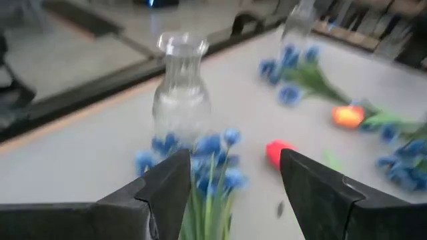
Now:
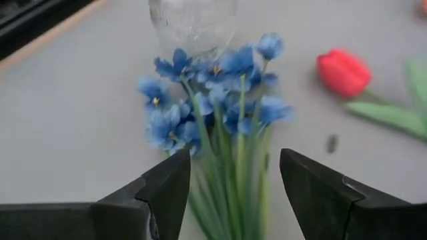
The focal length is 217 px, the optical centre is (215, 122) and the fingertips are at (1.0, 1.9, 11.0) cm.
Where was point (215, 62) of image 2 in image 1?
[193, 145]
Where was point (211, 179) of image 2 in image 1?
[185, 230]
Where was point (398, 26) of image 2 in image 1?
[319, 130]
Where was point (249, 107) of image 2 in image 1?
[216, 177]
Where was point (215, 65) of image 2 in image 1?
[193, 147]
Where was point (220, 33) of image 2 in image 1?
[199, 126]
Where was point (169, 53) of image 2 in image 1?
[161, 135]
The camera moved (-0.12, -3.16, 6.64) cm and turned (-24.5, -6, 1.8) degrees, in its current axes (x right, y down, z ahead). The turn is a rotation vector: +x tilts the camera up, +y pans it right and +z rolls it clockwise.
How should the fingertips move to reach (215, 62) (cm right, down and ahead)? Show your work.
In image 1: (193, 145)
Lens distortion: small, but the parallax is too slight for a reliable depth
Estimated depth: about 18.9 cm
Right of the camera = (x - centre x) * depth / focal length = (215 - 215) * 18.9 / 217 = 0.0 cm
Down from the camera = (y - centre y) * depth / focal length = (62 - 122) * 18.9 / 217 = -5.2 cm
Offset = (right, down, depth) - fingertips = (0.0, -5.2, 18.9) - (1.0, 1.9, 11.0) = (-1.0, -7.1, 7.9) cm
Would the fingertips close on that exact spot? no
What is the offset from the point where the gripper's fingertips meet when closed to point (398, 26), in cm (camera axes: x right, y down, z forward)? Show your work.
In image 1: (319, 130)
Lens distortion: small
Without the rotation = (319, 130) rotated by (24.5, 6, -1.8) degrees = (358, 26)
Shift in x = 358 - 398 = -40 px
Pixels from centre = 358 - 215 = 143 px
Depth = (focal length * move right - pixels from centre * move ahead) / shift = (217 * (-0.12) - 143 * 6.64) / (-40) = (-26.04 - 949.52) / (-40) = -975.56 / (-40) = 24.4 cm
Right of the camera: about 20.9 cm
Down from the camera: about -10.9 cm
Offset = (right, down, depth) - fingertips = (20.9, -10.9, 24.4) - (1.0, 1.9, 11.0) = (19.9, -12.8, 13.4) cm
Would the fingertips close on that exact spot? no
